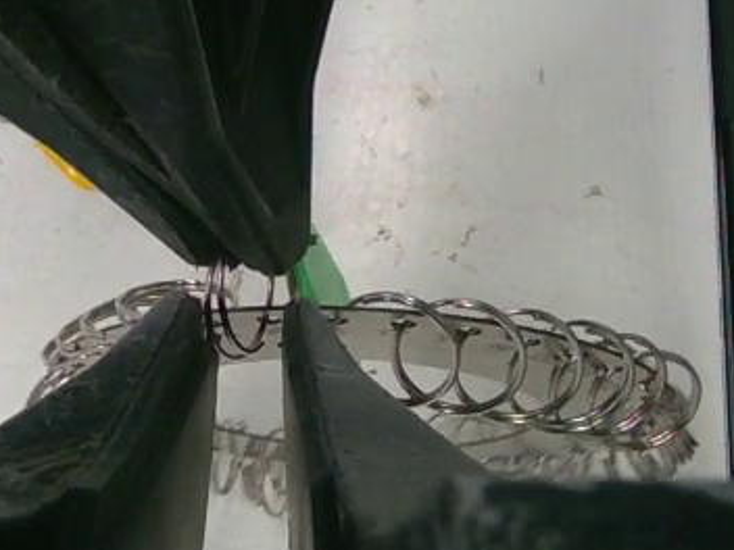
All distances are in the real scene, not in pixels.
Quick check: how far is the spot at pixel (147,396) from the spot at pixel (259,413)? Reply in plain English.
The real-world distance between the spot at pixel (147,396) and the spot at pixel (259,413) is approximately 0.202 m.

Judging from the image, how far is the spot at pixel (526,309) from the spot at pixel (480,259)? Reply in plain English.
The distance from the spot at pixel (526,309) to the spot at pixel (480,259) is 0.023 m.

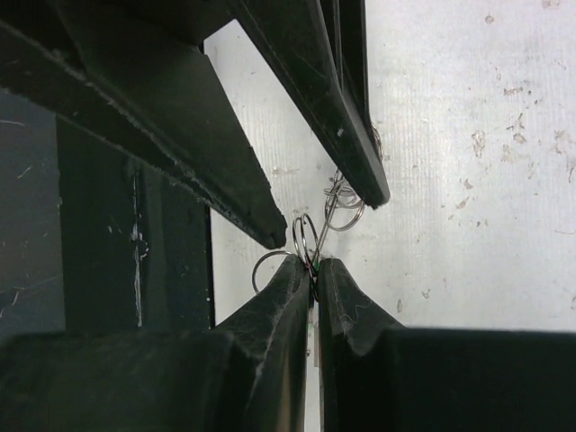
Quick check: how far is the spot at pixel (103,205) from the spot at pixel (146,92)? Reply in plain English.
The real-world distance between the spot at pixel (103,205) and the spot at pixel (146,92) is approximately 0.288 m.

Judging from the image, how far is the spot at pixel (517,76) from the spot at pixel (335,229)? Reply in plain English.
The distance from the spot at pixel (517,76) to the spot at pixel (335,229) is 0.193 m.

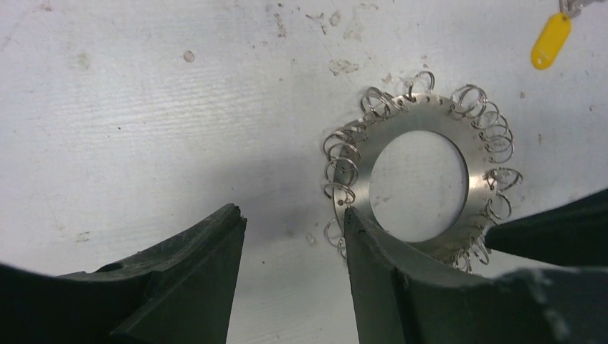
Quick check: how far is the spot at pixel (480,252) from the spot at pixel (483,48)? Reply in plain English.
The real-world distance between the spot at pixel (480,252) and the spot at pixel (483,48) is approximately 0.165 m.

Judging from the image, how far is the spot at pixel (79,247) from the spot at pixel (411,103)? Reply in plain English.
The distance from the spot at pixel (79,247) to the spot at pixel (411,103) is 0.239 m.

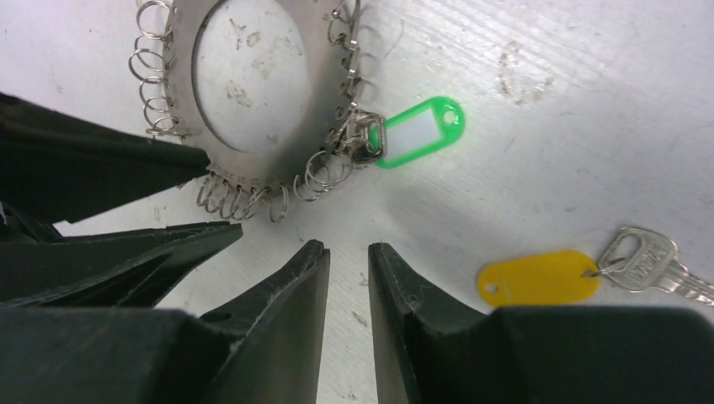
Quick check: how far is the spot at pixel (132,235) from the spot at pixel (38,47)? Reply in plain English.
The real-world distance between the spot at pixel (132,235) and the spot at pixel (38,47) is approximately 0.286 m.

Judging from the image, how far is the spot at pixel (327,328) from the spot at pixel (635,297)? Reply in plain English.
The distance from the spot at pixel (327,328) to the spot at pixel (635,297) is 0.153 m.

